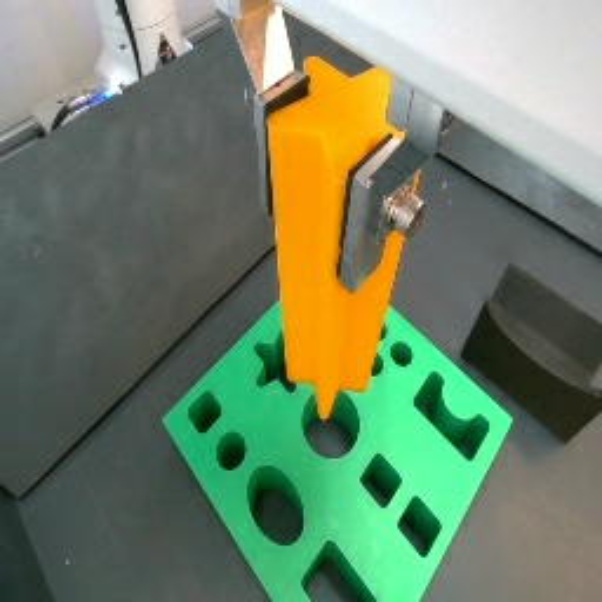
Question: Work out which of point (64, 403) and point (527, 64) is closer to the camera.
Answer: point (527, 64)

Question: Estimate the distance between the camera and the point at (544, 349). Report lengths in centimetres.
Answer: 36.1 cm

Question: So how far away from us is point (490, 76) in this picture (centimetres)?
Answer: 6.7 cm

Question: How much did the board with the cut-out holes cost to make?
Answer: Can't tell from the photo.

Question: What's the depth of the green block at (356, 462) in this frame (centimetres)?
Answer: 31.5 cm

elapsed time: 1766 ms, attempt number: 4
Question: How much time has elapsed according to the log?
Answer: The elapsed time is 1766 ms.

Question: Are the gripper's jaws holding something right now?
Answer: Yes, they are.

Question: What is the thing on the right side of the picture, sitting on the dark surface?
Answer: It is a dark block with a curved, scooped-out side.

